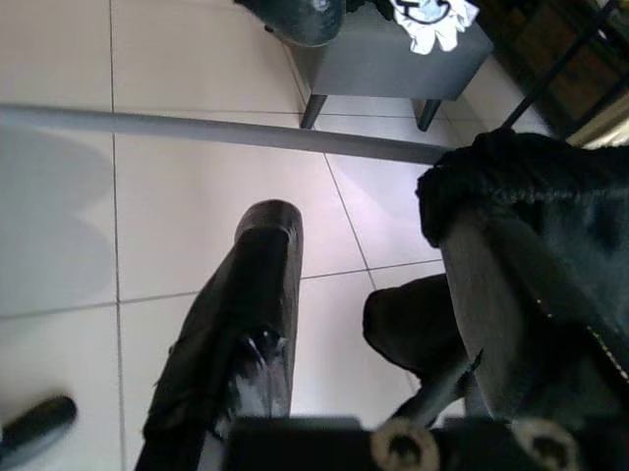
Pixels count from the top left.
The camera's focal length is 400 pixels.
(1) Given pixel <82, 206> and pixel <465, 29>, return the one closer to the camera.
Solution: pixel <82, 206>
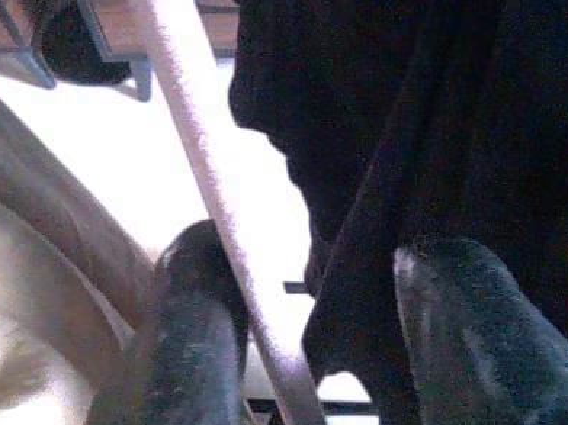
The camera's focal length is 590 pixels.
(2) Given pixel <224, 205> and pixel <42, 2>, return the one closer to the camera.
Solution: pixel <224, 205>
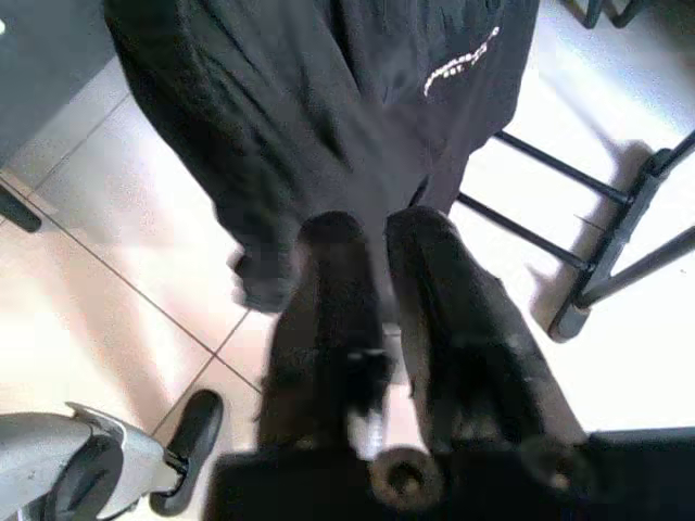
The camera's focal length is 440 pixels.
(3) Given pixel <103, 136> and pixel <308, 393>, return the one closer to the camera.
Solution: pixel <308, 393>
